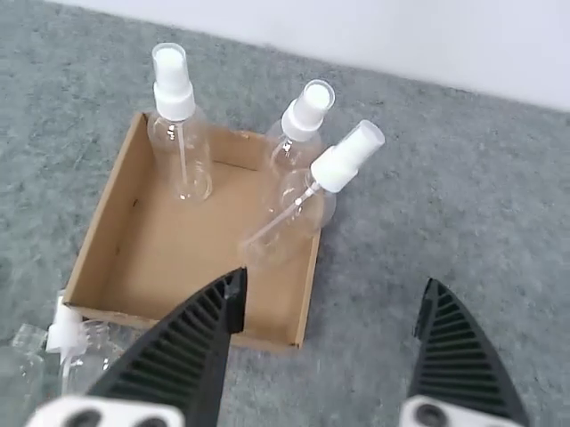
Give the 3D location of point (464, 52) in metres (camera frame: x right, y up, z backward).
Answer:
(0.205, 0.195, -0.483)

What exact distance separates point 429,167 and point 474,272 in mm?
130

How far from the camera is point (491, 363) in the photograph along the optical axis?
9.2cm

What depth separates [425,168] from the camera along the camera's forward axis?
47.4 centimetres

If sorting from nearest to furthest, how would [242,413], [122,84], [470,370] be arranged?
[470,370], [242,413], [122,84]

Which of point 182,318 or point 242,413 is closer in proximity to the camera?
point 182,318

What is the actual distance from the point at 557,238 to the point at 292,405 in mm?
351

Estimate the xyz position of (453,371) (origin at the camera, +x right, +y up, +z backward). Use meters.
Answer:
(0.037, -0.036, -0.093)

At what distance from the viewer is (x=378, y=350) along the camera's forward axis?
37.4 centimetres

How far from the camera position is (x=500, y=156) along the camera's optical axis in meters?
0.494

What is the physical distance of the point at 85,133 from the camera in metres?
0.434

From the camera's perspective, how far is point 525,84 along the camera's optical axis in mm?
512

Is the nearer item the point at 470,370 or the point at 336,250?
the point at 470,370

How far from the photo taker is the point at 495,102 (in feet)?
1.731

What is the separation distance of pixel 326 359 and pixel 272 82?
1.093ft

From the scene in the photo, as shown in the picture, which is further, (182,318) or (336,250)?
(336,250)

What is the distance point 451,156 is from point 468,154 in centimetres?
2.3

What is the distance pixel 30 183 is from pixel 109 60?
18.0 cm

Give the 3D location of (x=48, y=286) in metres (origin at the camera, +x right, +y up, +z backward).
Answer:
(-0.217, -0.064, -0.357)

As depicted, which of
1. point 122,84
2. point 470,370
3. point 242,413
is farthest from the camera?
point 122,84

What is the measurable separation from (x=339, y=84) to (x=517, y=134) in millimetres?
234

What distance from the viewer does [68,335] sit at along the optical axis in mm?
321

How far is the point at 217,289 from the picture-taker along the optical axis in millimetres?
122
